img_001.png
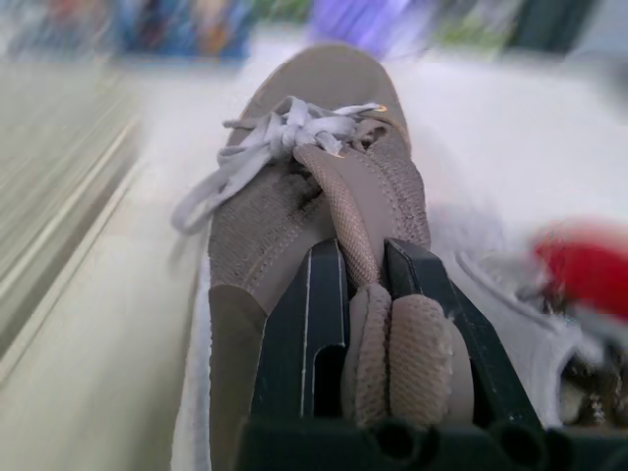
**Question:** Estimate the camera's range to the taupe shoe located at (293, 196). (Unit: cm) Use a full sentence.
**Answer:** From where the picture was taken, the taupe shoe located at (293, 196) is about 11.8 centimeters away.

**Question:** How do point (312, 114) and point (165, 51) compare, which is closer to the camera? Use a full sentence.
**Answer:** Out of point (312, 114) and point (165, 51), closest to the camera is point (312, 114).

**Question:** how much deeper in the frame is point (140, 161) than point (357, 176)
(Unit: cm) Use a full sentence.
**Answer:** The depth offset of point (140, 161) relative to point (357, 176) is 12.5 centimeters.

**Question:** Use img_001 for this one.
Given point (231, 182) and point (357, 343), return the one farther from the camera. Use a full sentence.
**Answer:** Between point (231, 182) and point (357, 343), the more distant from the lens is point (231, 182).

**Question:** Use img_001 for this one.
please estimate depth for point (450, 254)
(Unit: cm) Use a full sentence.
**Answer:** The estimated depth of point (450, 254) from the camera is 18.5 centimeters.

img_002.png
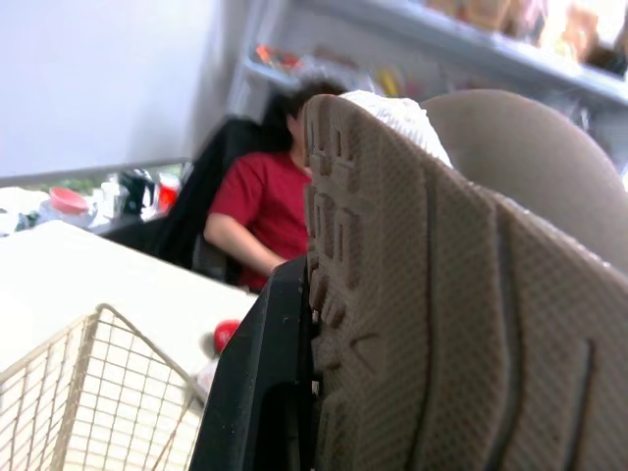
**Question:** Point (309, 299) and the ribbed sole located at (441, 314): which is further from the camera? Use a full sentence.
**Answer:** From the camera's viewpoint, the farther of point (309, 299) and the ribbed sole located at (441, 314) is point (309, 299).

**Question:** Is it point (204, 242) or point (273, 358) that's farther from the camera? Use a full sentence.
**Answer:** Of point (204, 242) and point (273, 358), the more distant from the viewpoint is point (204, 242).

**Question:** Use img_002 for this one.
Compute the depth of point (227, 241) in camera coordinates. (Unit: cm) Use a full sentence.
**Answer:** The depth of point (227, 241) is 96.3 centimeters.

